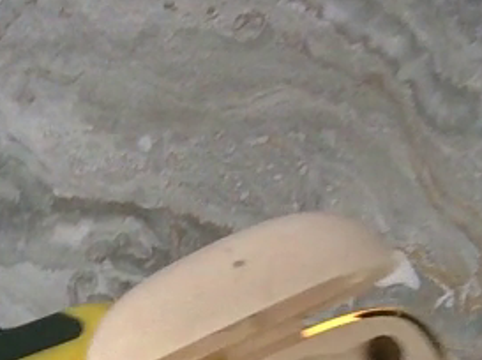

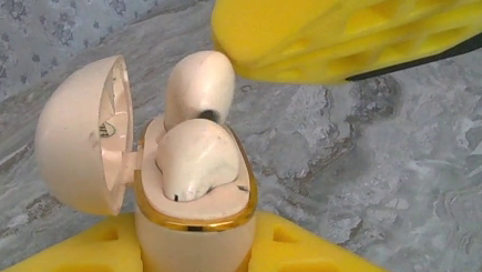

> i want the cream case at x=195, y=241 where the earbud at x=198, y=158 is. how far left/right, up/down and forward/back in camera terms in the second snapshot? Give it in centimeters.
Right: 0.0 centimetres, up: 1.2 centimetres, forward: 0.5 centimetres.
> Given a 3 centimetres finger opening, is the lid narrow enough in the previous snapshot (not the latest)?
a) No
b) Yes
b
